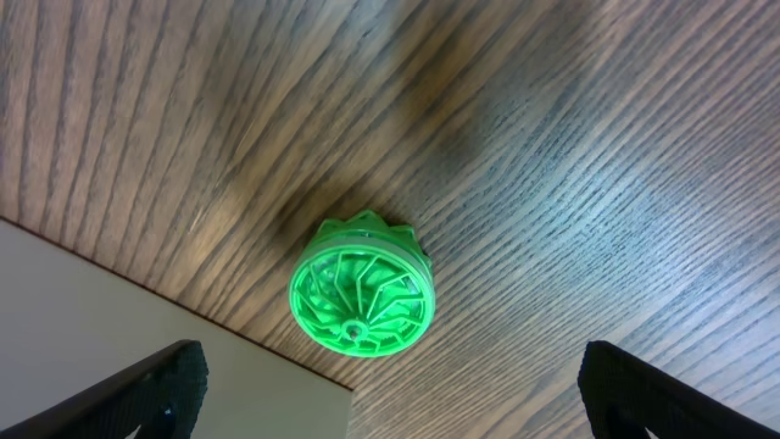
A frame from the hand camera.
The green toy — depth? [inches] About 5.2 inches.
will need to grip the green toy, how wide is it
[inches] About 1.9 inches.
